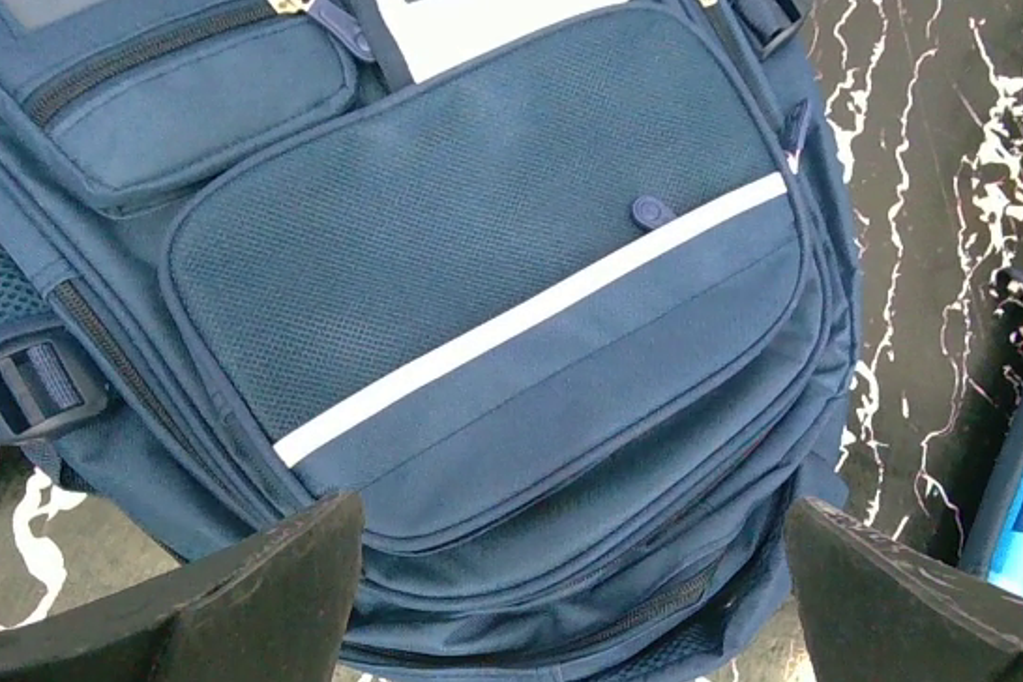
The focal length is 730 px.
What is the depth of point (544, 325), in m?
0.271
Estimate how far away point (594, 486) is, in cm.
27.0
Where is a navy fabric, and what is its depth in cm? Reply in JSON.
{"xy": [581, 493], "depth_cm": 26.9}
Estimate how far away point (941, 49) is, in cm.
42.9
